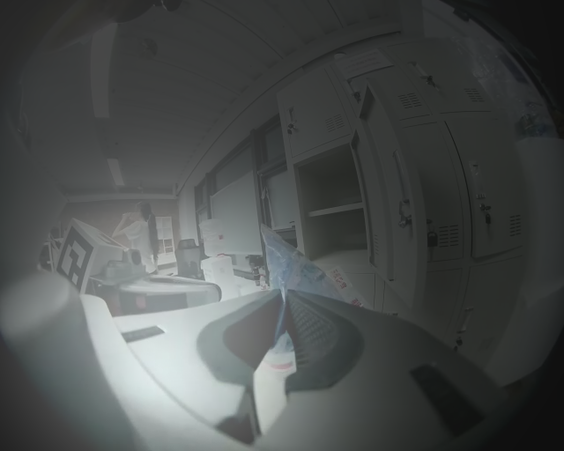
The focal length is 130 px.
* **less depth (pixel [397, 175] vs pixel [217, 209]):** pixel [397, 175]
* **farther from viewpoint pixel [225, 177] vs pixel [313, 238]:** pixel [225, 177]
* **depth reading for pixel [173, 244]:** 340 centimetres
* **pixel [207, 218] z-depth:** 274 centimetres
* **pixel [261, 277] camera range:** 155 centimetres
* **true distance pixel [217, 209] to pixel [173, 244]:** 238 centimetres
